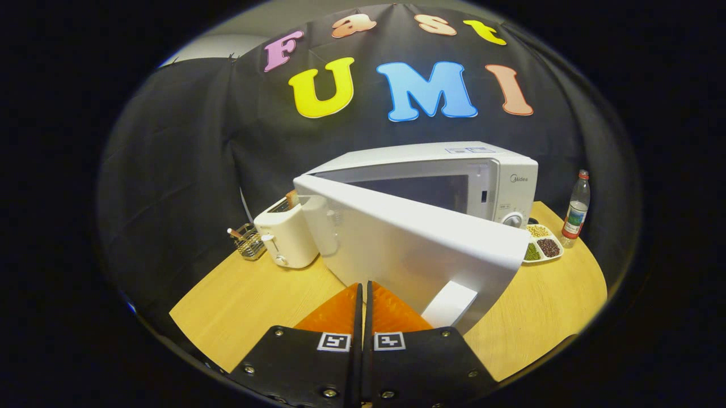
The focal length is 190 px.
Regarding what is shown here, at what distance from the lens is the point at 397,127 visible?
620mm

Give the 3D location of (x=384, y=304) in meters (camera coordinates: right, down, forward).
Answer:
(0.011, 0.071, 0.108)

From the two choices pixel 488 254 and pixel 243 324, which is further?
pixel 243 324

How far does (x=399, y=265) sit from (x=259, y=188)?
0.932m

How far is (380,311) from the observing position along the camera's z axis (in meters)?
0.100

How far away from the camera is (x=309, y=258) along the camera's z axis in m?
0.428

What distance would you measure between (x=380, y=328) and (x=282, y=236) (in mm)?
355

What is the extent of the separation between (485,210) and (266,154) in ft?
2.937

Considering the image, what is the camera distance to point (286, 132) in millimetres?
700

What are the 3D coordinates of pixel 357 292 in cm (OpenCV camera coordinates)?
(-0.8, 6.8, 12.5)

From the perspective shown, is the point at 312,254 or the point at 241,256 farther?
the point at 241,256

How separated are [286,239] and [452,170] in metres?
0.361

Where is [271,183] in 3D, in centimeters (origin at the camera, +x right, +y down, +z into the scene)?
(-47.2, -15.7, 81.6)

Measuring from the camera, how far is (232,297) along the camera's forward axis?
338mm

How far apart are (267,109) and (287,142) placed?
0.805 feet

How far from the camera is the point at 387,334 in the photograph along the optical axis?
69mm

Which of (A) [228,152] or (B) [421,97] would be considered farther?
(A) [228,152]

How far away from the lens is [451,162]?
234mm

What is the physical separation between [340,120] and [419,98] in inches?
12.66

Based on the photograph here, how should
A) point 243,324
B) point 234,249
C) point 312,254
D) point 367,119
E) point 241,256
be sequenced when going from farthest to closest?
1. point 234,249
2. point 367,119
3. point 241,256
4. point 312,254
5. point 243,324

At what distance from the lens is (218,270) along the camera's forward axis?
0.455 metres

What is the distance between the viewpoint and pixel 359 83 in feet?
1.824

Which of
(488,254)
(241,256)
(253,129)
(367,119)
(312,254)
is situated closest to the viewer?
(488,254)
